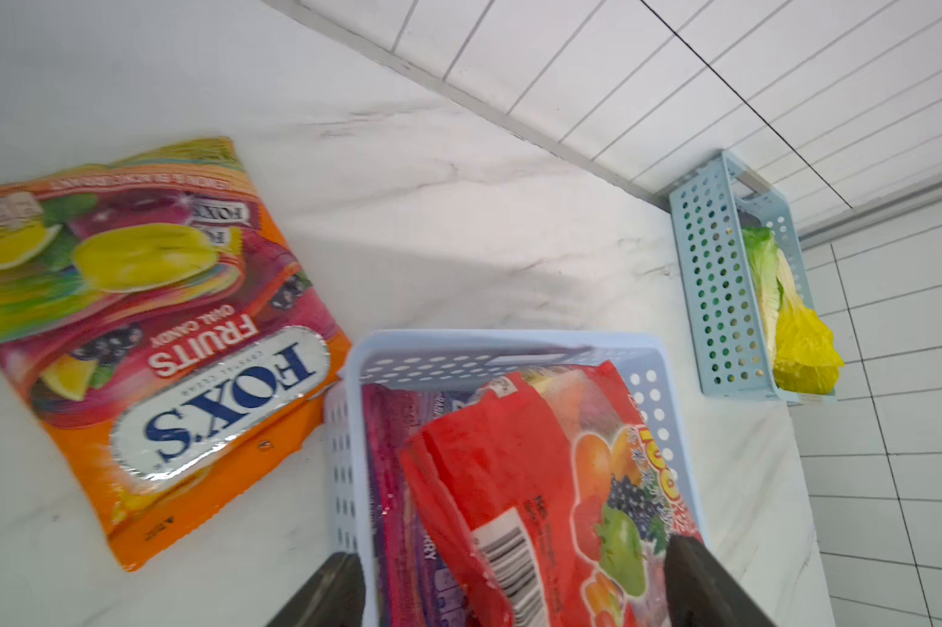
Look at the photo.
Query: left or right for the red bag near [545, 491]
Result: right
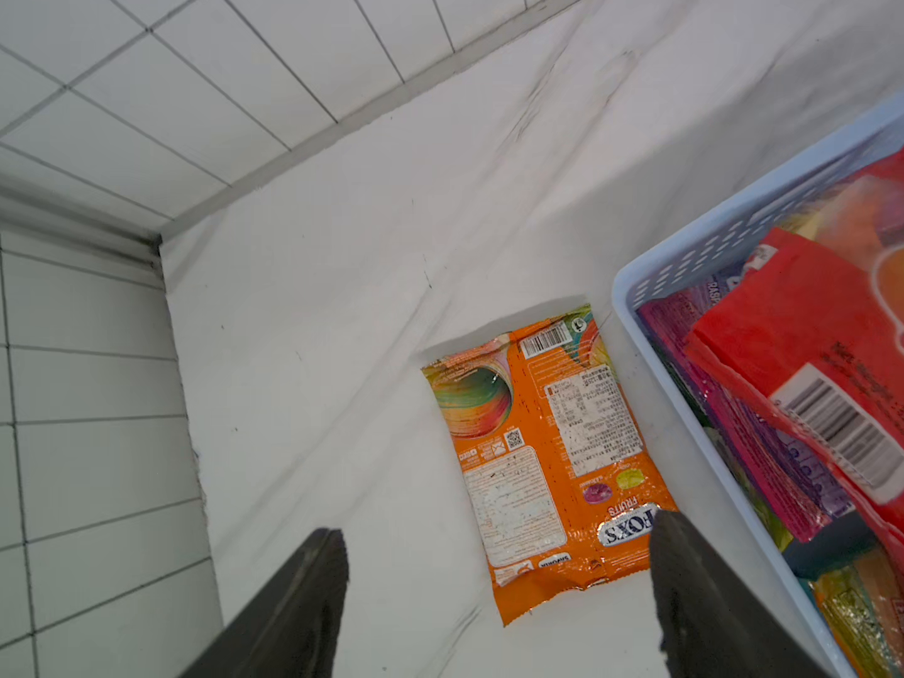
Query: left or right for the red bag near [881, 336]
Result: right
